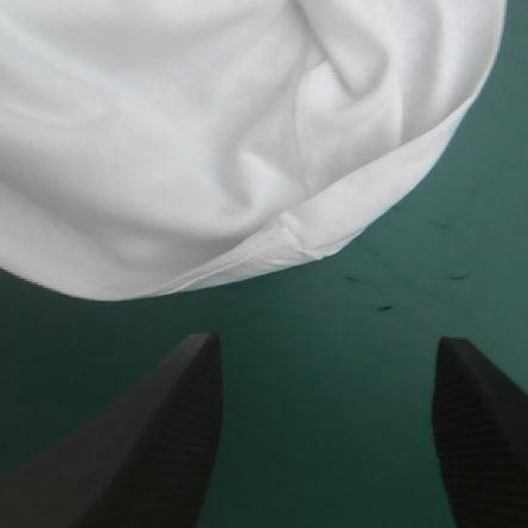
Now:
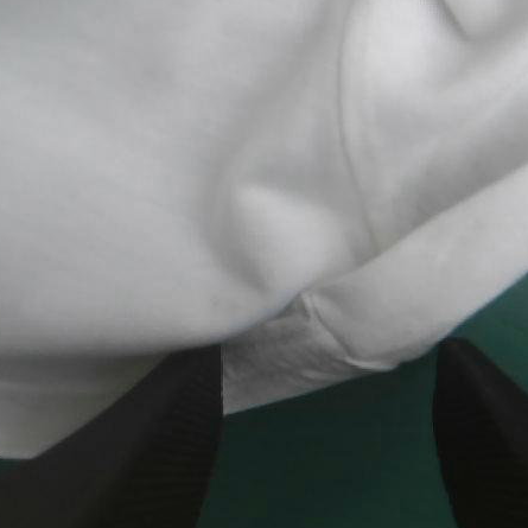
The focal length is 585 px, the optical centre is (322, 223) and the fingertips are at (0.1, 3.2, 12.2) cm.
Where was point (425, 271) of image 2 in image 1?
[343, 200]
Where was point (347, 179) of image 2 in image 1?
[296, 152]
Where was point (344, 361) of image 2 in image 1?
[299, 251]
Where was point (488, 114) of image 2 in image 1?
[362, 127]
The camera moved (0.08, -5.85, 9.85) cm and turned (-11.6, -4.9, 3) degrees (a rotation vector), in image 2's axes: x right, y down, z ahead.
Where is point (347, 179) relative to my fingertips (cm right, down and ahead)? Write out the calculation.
Match in image 1: (296, 152)
Lens distortion: small
Corrected for the turn = (296, 152) rotated by (11.6, 4.9, -3) degrees = (339, 27)
Shift in y = 27 - 179 = -152 px
Pixels from centre = 27 - 223 = -196 px
Depth = (focal length * move down - pixels from centre * move ahead) / shift = (585 * (-5.85) - (-196) * 9.85) / (-152) = (-3422.25 - (-1930.6)) / (-152) = -1491.65 / (-152) = 9.8 cm
Right of the camera = (x - centre x) * depth / focal length = (347 - 322) * 9.8 / 585 = 0.4 cm
Down from the camera = (y - centre y) * depth / focal length = (179 - 223) * 9.8 / 585 = -0.7 cm
From the fingertips = (right, down, depth) - fingertips = (0.4, -0.7, 9.8) - (0.1, 3.2, 12.2) = (0.3, -3.9, -2.4) cm
Between the fingers? no
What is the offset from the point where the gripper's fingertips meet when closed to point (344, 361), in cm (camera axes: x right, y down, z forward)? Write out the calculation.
Match in image 1: (299, 251)
Lens distortion: small
Corrected for the turn = (299, 251) rotated by (11.6, 4.9, -3) degrees = (348, 132)
Shift in y = 132 - 361 = -229 px
Pixels from centre = 132 - 223 = -91 px
Depth = (focal length * move down - pixels from centre * move ahead) / shift = (585 * (-5.85) - (-91) * 9.85) / (-229) = (-3422.25 - (-896.35)) / (-229) = -2525.9 / (-229) = 11.0 cm
Right of the camera = (x - centre x) * depth / focal length = (344 - 322) * 11.0 / 585 = 0.4 cm
Down from the camera = (y - centre y) * depth / focal length = (361 - 223) * 11.0 / 585 = 2.6 cm
From the fingertips = (right, down, depth) - fingertips = (0.4, 2.6, 11.0) - (0.1, 3.2, 12.2) = (0.3, -0.6, -1.2) cm
Between the fingers? maybe
